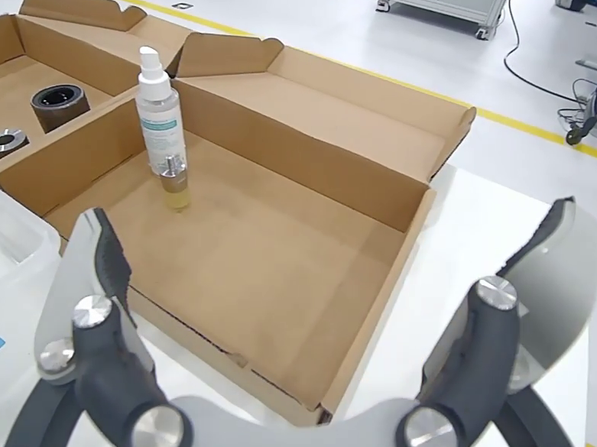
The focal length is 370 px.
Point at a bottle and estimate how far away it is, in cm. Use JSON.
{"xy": [158, 102], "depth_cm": 34.2}
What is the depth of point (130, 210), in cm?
37.1
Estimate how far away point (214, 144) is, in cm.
45.7
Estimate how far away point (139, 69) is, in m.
0.45
